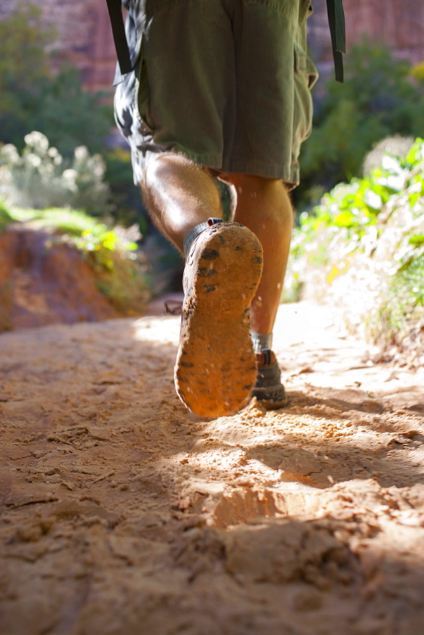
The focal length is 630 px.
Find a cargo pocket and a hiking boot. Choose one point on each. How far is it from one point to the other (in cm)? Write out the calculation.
Cargo pocket: pixel (302, 96), depth ≈ 118.7 cm
Hiking boot: pixel (218, 320), depth ≈ 89.3 cm
Difference across the image ≈ 45.2 cm
Depth difference = 118.7 − 89.3 = 29.4 cm
Distance = √(difference across the image² + depth difference²) = √(45.2² + 29.4²) = 53.9 cm
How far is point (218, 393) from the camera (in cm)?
90.7
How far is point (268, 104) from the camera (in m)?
1.07
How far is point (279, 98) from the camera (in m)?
1.08
